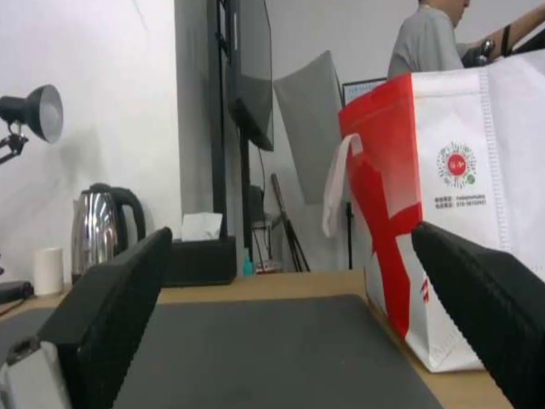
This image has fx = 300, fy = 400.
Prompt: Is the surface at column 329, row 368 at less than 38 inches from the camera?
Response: Yes

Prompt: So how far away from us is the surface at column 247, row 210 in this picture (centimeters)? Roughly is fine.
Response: The camera is 156 centimeters from the surface at column 247, row 210.

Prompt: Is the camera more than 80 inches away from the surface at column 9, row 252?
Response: No

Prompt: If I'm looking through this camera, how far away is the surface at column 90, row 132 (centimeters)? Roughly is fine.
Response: Around 98 centimeters.

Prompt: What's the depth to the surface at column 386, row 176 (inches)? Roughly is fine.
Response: It's roughly 16 inches from the lens.

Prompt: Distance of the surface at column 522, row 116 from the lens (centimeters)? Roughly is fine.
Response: Approximately 36 centimeters.

